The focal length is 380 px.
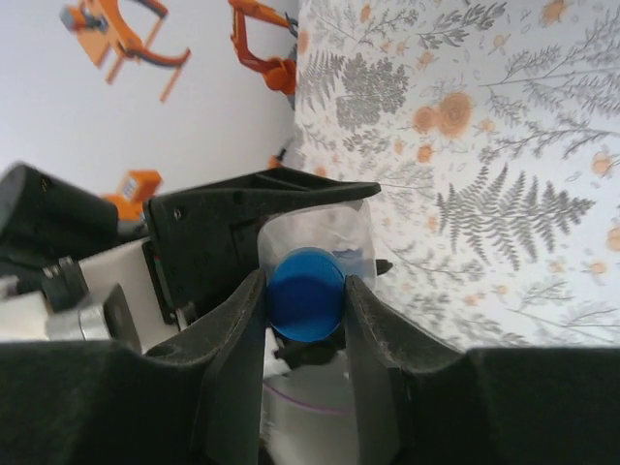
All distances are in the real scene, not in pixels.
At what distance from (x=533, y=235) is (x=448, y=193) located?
4.09 inches

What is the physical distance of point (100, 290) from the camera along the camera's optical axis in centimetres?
17.3

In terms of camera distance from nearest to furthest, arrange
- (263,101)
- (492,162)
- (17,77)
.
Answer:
(492,162), (17,77), (263,101)

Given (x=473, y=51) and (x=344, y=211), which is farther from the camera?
(x=473, y=51)

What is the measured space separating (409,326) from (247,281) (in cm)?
6.1

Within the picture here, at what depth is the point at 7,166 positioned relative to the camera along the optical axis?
1.846 feet

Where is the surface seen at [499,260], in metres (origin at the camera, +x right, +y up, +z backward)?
(0.185, -0.029, -0.374)

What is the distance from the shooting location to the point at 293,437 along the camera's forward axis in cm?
86.3

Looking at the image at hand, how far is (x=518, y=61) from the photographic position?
33.8cm

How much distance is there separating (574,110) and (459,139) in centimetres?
11.3

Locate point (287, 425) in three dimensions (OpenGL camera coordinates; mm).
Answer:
(-58, -458, -891)

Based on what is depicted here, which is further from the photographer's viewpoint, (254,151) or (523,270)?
(254,151)

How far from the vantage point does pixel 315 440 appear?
0.764 m

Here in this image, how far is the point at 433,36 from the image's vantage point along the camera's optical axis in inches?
16.44

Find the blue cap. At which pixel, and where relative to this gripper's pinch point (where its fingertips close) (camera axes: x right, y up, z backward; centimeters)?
(306, 295), offset (0.0, -0.4, 1.3)

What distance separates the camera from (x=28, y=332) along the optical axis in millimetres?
151

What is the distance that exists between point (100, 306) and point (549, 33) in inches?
14.97

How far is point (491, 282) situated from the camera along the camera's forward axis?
384 millimetres
